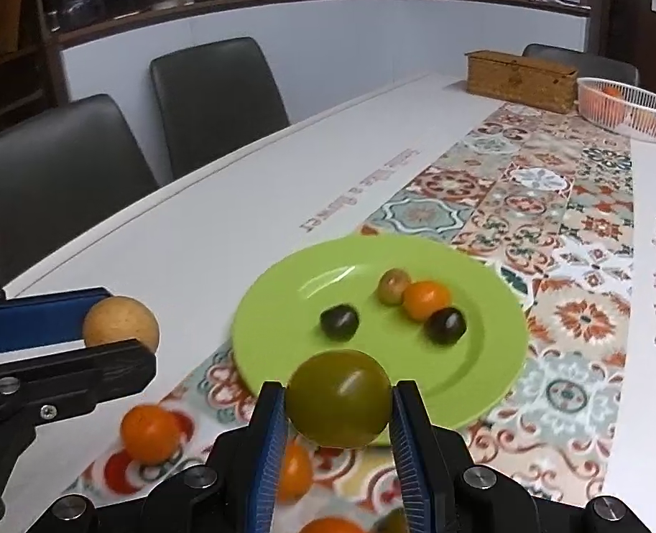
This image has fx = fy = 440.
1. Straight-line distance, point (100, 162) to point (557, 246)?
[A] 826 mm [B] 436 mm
A
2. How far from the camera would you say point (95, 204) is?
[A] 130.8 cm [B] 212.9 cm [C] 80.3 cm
C
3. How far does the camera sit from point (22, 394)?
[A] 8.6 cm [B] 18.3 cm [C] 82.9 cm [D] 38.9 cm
A
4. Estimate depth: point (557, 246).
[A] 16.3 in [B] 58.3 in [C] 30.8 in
A
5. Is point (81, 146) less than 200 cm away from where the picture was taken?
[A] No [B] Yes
B
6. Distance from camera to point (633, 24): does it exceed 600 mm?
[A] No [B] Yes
B
